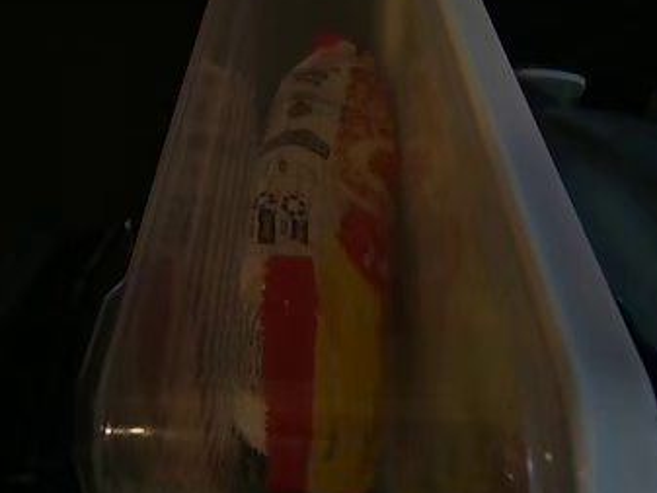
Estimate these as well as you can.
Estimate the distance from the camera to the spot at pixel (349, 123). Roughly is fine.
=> 15 centimetres.
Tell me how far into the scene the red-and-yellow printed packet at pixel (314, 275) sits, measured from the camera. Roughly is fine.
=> 11 centimetres.
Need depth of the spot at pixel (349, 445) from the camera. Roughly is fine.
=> 9 centimetres.
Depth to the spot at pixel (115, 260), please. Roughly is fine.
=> 9 centimetres.
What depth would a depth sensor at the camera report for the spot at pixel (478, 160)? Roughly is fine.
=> 11 centimetres.
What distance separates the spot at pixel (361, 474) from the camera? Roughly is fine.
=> 9 centimetres.
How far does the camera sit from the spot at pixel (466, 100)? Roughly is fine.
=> 12 centimetres.
